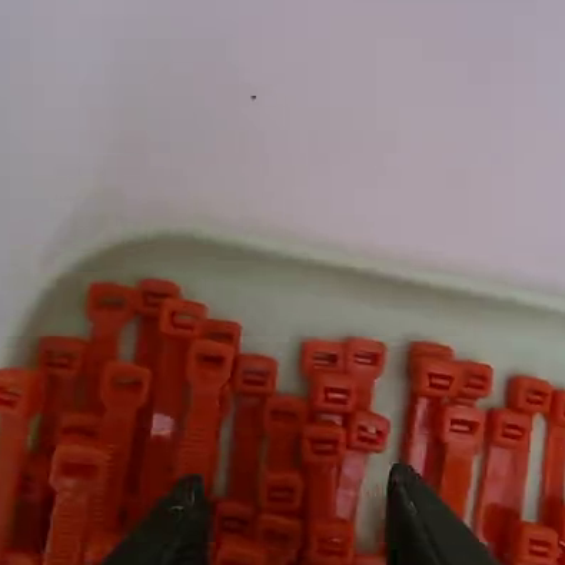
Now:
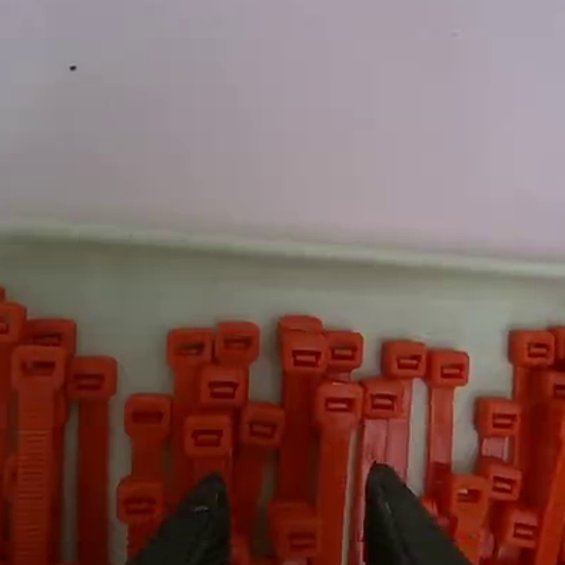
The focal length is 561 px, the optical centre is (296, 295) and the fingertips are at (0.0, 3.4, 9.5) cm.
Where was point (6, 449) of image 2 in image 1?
[176, 434]
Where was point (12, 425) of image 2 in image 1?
[183, 412]
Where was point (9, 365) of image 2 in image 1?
[186, 357]
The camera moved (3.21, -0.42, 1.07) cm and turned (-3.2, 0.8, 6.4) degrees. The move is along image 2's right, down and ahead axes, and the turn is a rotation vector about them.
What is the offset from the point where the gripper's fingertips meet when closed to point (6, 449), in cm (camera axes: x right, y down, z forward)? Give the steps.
Match in image 1: (176, 434)
Lens distortion: small
Without the rotation = (176, 434) rotated by (3.2, -0.8, -6.4) degrees = (184, 414)
Shift in x = 184 - 6 = 178 px
Pixels from centre = 184 - 296 = -112 px
Depth = (focal length * move right - pixels from centre * move ahead) / shift = (561 * 3.21 - (-112) * 1.07) / 178 = (1800.81 - (-119.84)) / 178 = 1920.65 / 178 = 10.8 cm
Right of the camera = (x - centre x) * depth / focal length = (6 - 296) * 10.8 / 561 = -5.6 cm
Down from the camera = (y - centre y) * depth / focal length = (449 - 295) * 10.8 / 561 = 3.0 cm
Offset = (right, down, depth) - fingertips = (-5.6, 3.0, 10.8) - (0.0, 3.4, 9.5) = (-5.6, -0.4, 1.3) cm
Between the fingers? no
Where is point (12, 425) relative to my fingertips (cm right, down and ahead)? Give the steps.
Match in image 1: (183, 412)
Lens distortion: small
Without the rotation = (183, 412) rotated by (3.2, -0.8, -6.4) degrees = (188, 392)
Shift in x = 188 - 12 = 176 px
Pixels from centre = 188 - 296 = -108 px
Depth = (focal length * move right - pixels from centre * move ahead) / shift = (561 * 3.21 - (-108) * 1.07) / 176 = (1800.81 - (-115.56)) / 176 = 1916.37 / 176 = 10.9 cm
Right of the camera = (x - centre x) * depth / focal length = (12 - 296) * 10.9 / 561 = -5.5 cm
Down from the camera = (y - centre y) * depth / focal length = (425 - 295) * 10.9 / 561 = 2.5 cm
Offset = (right, down, depth) - fingertips = (-5.5, 2.5, 10.9) - (0.0, 3.4, 9.5) = (-5.5, -0.9, 1.4) cm
Between the fingers? no
